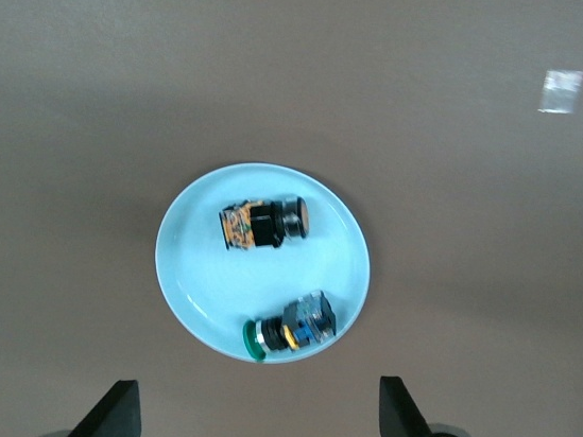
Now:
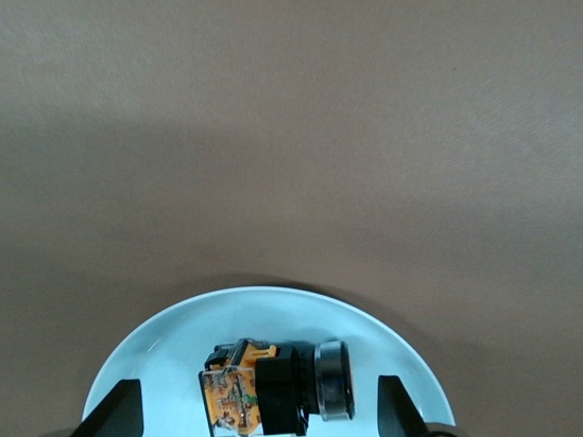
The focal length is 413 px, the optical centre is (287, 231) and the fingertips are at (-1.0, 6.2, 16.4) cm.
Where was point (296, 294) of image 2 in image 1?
[276, 168]
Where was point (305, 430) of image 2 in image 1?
[278, 245]
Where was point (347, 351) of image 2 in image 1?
[301, 202]
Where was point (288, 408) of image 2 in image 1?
[268, 231]
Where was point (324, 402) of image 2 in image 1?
[287, 227]
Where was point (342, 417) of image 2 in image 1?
[298, 237]
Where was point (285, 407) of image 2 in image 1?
[266, 230]
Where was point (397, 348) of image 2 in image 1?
[332, 201]
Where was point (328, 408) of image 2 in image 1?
[290, 231]
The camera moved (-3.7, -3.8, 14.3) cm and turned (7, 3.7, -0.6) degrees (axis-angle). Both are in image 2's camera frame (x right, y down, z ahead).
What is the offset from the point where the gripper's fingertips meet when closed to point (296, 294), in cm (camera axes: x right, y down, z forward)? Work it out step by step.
In image 1: (276, 168)
Lens distortion: small
With the camera's turn undone = (276, 168) rotated by (-7, -3.7, 0.6) degrees = (250, 219)
Parallax in y = 219 − 294 = -75 px
Pixels from centre = 219 − 231 = -12 px
Depth = (focal length × move down − pixels from centre × move ahead) / parallax = (413 × (-3.8) − (-12) × 14.3) / (-75) = (-1569.4 − (-171.6)) / (-75) = -1397.8 / (-75) = 18.6 cm
Right of the camera = (x − centre x) × depth / focal length = (296 − 287) × 18.6 / 413 = 0.4 cm
Down from the camera = (y − centre y) × depth / focal length = (294 − 231) × 18.6 / 413 = 2.8 cm
From the fingertips = (right, down, depth) − fingertips = (0.4, 2.8, 18.6) − (-1.0, 6.2, 16.4) = (1.4, -3.4, 2.2) cm
Between the fingers? no
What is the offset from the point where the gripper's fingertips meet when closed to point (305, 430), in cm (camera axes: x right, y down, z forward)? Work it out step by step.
In image 1: (278, 245)
Lens distortion: small
With the camera's turn undone = (278, 245) rotated by (-7, -3.7, 0.6) degrees = (251, 296)
Parallax in y = 296 − 430 = -134 px
Pixels from centre = 296 − 231 = 65 px
Depth = (focal length × move down − pixels from centre × move ahead) / parallax = (413 × (-3.8) − 65 × 14.3) / (-134) = (-1569.4 − 929.5) / (-134) = -2498.9 / (-134) = 18.6 cm
Right of the camera = (x − centre x) × depth / focal length = (305 − 287) × 18.6 / 413 = 0.8 cm
Down from the camera = (y − centre y) × depth / focal length = (430 − 231) × 18.6 / 413 = 9.0 cm
From the fingertips = (right, down, depth) − fingertips = (0.8, 9.0, 18.6) − (-1.0, 6.2, 16.4) = (1.8, 2.8, 2.2) cm
Between the fingers? no
